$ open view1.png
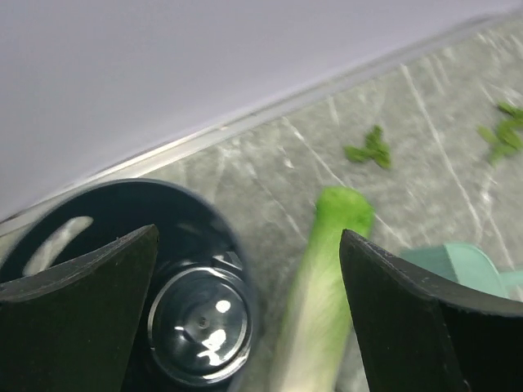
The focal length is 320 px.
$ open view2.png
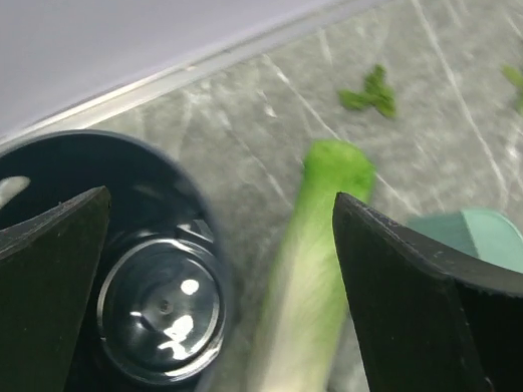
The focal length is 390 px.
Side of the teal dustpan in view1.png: right.
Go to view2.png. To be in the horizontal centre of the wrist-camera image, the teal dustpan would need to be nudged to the left.
